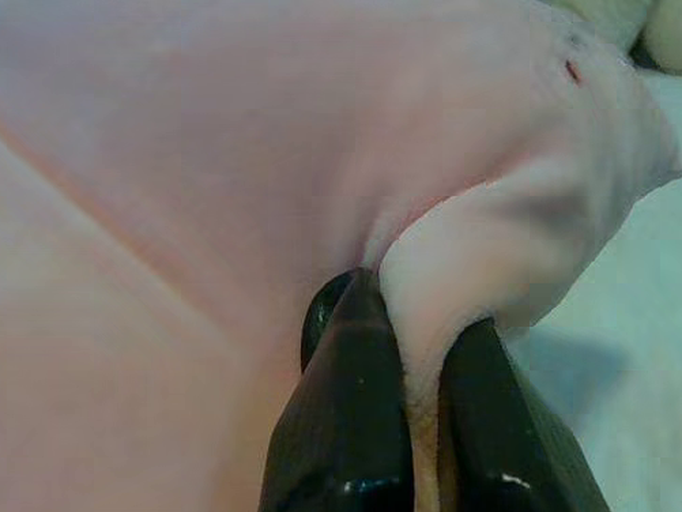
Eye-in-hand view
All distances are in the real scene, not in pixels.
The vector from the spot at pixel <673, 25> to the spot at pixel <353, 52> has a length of 106.2 cm.
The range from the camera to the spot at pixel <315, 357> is 7.1 cm.
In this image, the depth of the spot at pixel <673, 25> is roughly 93.2 cm.
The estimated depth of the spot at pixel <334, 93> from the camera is 10.9 cm.
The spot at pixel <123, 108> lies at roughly 11.9 cm from the camera.
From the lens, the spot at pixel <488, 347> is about 6.8 cm away.
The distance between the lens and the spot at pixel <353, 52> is 11.0 cm.
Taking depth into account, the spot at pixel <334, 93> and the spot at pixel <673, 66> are 106.2 cm apart.
